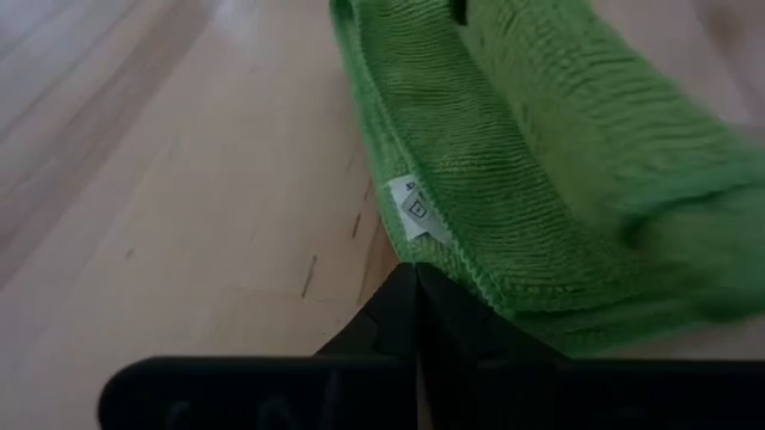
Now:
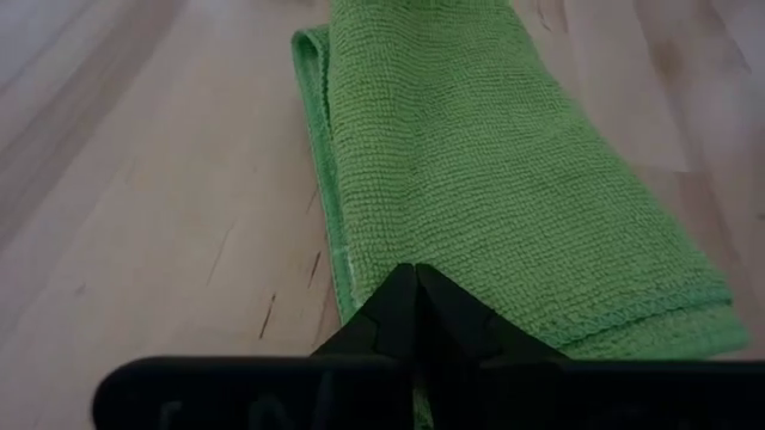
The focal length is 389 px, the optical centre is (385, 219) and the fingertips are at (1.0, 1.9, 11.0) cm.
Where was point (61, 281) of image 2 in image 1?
[109, 251]
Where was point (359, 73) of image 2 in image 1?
[395, 23]
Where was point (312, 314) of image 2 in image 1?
[356, 272]
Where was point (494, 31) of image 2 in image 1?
out of view
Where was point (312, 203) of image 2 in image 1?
[354, 159]
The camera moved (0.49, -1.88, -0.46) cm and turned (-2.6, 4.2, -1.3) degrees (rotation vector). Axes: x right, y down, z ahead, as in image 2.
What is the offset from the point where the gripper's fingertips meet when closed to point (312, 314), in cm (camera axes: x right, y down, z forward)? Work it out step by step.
Match in image 1: (356, 272)
Lens distortion: small
Corrected for the turn = (356, 272) rotated by (2.6, -4.2, 1.3) degrees = (326, 253)
Parallax in y = 253 - 314 = -61 px
Pixels from centre = 253 - 219 = 34 px
Depth = (focal length × move down - pixels from centre × move ahead) / parallax = (389 × (-1.88) - 34 × (-0.46)) / (-61) = (-731.32 - (-15.64)) / (-61) = -715.68 / (-61) = 11.7 cm
Right of the camera = (x - centre x) × depth / focal length = (312 - 385) × 11.7 / 389 = -2.2 cm
Down from the camera = (y - centre y) × depth / focal length = (314 - 219) × 11.7 / 389 = 2.9 cm
Offset = (right, down, depth) - fingertips = (-2.2, 2.9, 11.7) - (1.0, 1.9, 11.0) = (-3.2, 1.0, 0.7) cm
Would the fingertips close on that exact spot? maybe
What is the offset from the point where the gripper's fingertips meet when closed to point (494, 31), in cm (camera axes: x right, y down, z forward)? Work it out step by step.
Match in image 1: out of view, so can't triangulate
Estimated depth ≈ 15.7 cm
Right of the camera = (x - centre x) × depth / focal length = (494 - 385) × 15.7 / 389 = 4.4 cm
Down from the camera = (y - centre y) × depth / focal length = (31 - 219) × 15.7 / 389 = -7.6 cm
Offset = (right, down, depth) - fingertips = (4.4, -7.6, 15.7) - (1.0, 1.9, 11.0) = (3.4, -9.5, 4.7) cm
Would the fingertips close on that exact spot? no
